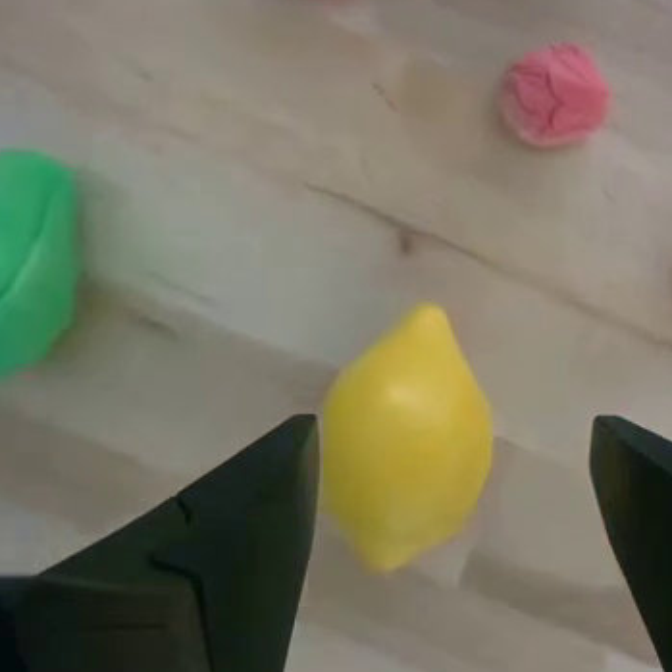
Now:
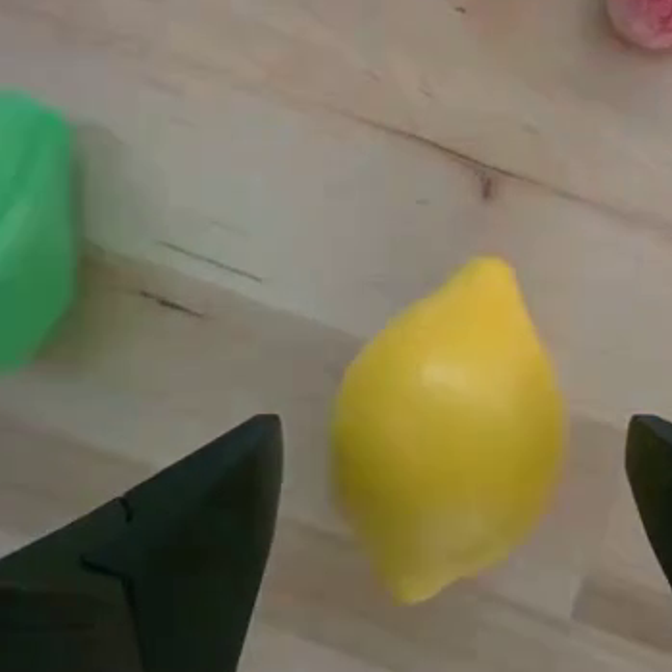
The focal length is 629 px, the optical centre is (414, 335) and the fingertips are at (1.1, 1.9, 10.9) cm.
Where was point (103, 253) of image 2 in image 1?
[97, 278]
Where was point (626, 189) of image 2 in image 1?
[517, 253]
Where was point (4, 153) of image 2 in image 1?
[25, 205]
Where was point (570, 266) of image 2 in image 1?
[473, 311]
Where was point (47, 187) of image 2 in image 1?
[56, 232]
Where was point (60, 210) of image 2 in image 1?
[67, 249]
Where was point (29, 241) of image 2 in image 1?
[44, 275]
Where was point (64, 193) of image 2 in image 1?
[70, 235]
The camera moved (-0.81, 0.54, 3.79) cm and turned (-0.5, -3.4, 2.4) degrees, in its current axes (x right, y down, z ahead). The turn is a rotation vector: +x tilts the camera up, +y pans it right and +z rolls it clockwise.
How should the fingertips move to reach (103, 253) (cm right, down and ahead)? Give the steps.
Same point in image 1: (97, 278)
Lens distortion: small
Corrected for the turn = (97, 278) rotated by (0.5, 3.4, -2.4) degrees = (140, 286)
Parallax in x = 140 - 103 = 37 px
Pixels from centre = 140 - 414 = -274 px
Depth = (focal length * move right - pixels from centre * move ahead) / parallax = (629 * (-0.81) - (-274) * 3.79) / 37 = (-509.49 - (-1038.46)) / 37 = 528.97 / 37 = 14.3 cm
Right of the camera = (x - centre x) * depth / focal length = (103 - 414) * 14.3 / 629 = -7.1 cm
Down from the camera = (y - centre y) * depth / focal length = (253 - 335) * 14.3 / 629 = -1.9 cm
Offset = (right, down, depth) - fingertips = (-7.1, -1.9, 14.3) - (1.1, 1.9, 10.9) = (-8.2, -3.8, 3.4) cm
Between the fingers? no
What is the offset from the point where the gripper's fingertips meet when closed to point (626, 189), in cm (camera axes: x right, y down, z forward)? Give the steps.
Same point in image 1: (517, 253)
Lens distortion: small
Corrected for the turn = (517, 253) rotated by (0.5, 3.4, -2.4) degrees = (552, 241)
Parallax in x = 552 - 626 = -74 px
Pixels from centre = 552 - 414 = 138 px
Depth = (focal length * move right - pixels from centre * move ahead) / parallax = (629 * (-0.81) - 138 * 3.79) / (-74) = (-509.49 - 523.02) / (-74) = -1032.51 / (-74) = 14.0 cm
Right of the camera = (x - centre x) * depth / focal length = (626 - 414) * 14.0 / 629 = 4.7 cm
Down from the camera = (y - centre y) * depth / focal length = (189 - 335) * 14.0 / 629 = -3.2 cm
Offset = (right, down, depth) - fingertips = (4.7, -3.2, 14.0) - (1.1, 1.9, 10.9) = (3.6, -5.1, 3.1) cm
Between the fingers? no
